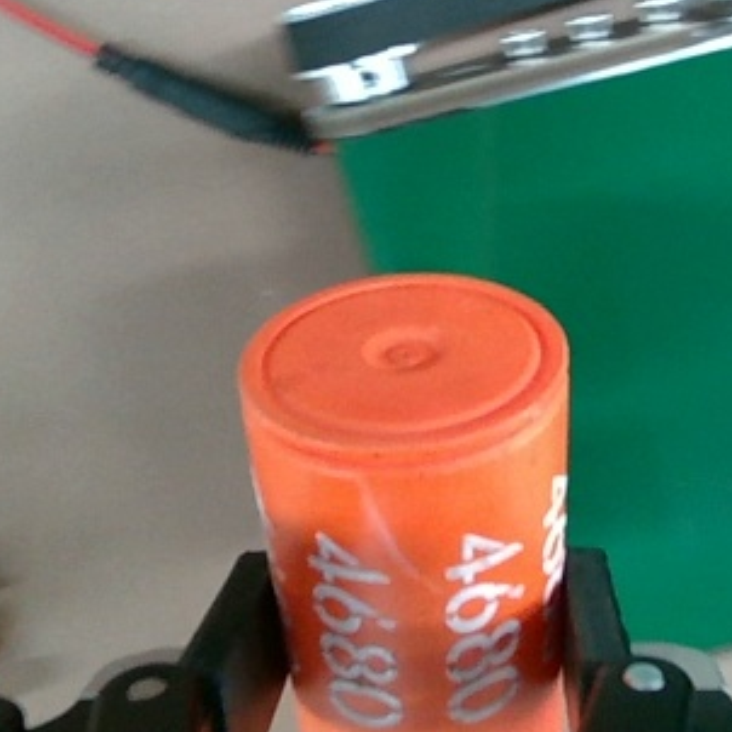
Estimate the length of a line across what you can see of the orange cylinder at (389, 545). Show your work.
Physical size ≈ 4.1 cm
Edges: (267, 545), (563, 545)
Size in pixels = 563 - 267 = 296 px
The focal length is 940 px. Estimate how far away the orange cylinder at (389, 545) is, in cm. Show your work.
Depth = focal length · physical size / size in pixels = 940 · 4.1 / 296 = 13.0 cm
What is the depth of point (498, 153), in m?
0.194
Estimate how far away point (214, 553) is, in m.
0.301
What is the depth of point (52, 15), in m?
0.243
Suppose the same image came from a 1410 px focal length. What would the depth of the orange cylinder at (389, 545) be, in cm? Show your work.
Depth = focal length · physical size / size in pixels = 1410 · 4.1 / 296 = 19.5 cm
